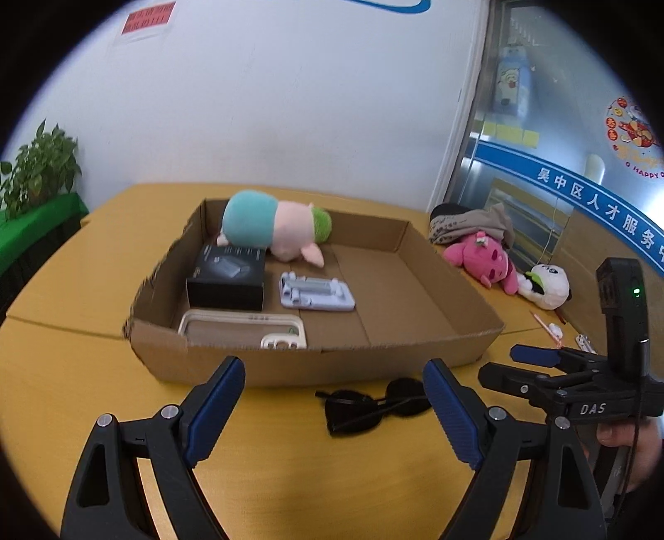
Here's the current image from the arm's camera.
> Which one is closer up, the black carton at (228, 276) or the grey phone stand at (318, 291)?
The black carton sits closer.
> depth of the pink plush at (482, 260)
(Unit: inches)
The pink plush at (482, 260) sits about 21.6 inches away.
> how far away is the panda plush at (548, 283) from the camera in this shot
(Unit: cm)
Approximately 51.5 centimetres.
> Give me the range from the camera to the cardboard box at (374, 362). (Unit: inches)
It's about 9.3 inches away.
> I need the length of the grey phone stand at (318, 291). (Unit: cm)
Probably 10.9 centimetres.
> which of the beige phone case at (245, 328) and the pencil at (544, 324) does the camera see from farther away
I'd go with the pencil.
